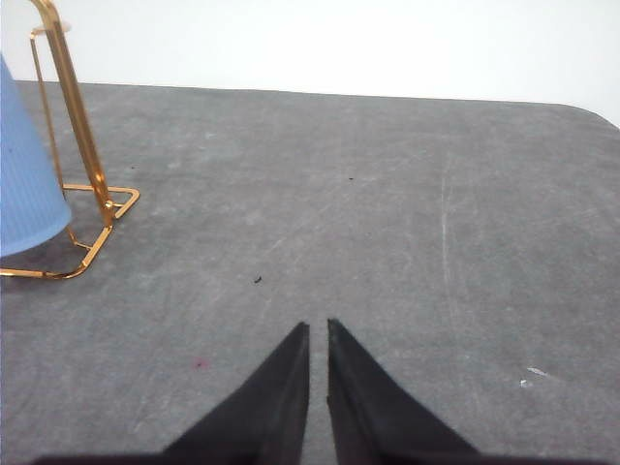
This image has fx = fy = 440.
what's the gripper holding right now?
Nothing, there's nothing between the fingers.
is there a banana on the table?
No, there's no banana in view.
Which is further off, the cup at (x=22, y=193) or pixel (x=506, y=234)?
pixel (x=506, y=234)
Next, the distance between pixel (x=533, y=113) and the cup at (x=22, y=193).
approx. 62.3 centimeters
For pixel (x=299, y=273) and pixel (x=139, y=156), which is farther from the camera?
pixel (x=139, y=156)
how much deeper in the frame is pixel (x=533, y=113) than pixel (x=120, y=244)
approx. 29.1 centimeters
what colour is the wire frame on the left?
It's a copper or gold colour.
